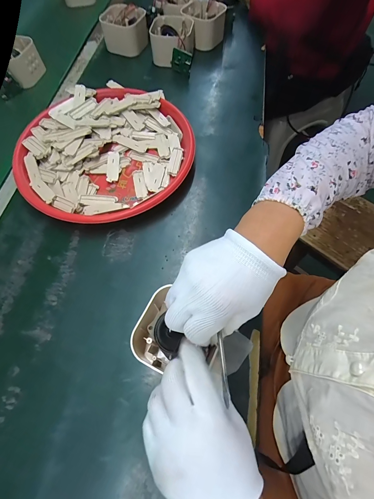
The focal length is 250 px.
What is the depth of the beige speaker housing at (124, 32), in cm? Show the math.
Endpoints: (123, 3), (123, 56)
Physical size ~ 12.2 cm
Apparent size = 56 - 3 = 53 px
Distance = focal length * physical size / apparent size = 250 * 12.2 / 53 = 57.5 cm
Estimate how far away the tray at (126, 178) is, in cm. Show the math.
Endpoints: (12, 155), (195, 155)
Physical size ~ 31.6 cm
Apparent size = 195 - 12 = 183 px
Distance = focal length * physical size / apparent size = 250 * 31.6 / 183 = 43.2 cm
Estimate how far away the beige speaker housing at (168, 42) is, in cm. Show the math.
Endpoints: (170, 15), (170, 67)
Physical size ~ 11.7 cm
Apparent size = 67 - 15 = 52 px
Distance = focal length * physical size / apparent size = 250 * 11.7 / 52 = 56.2 cm
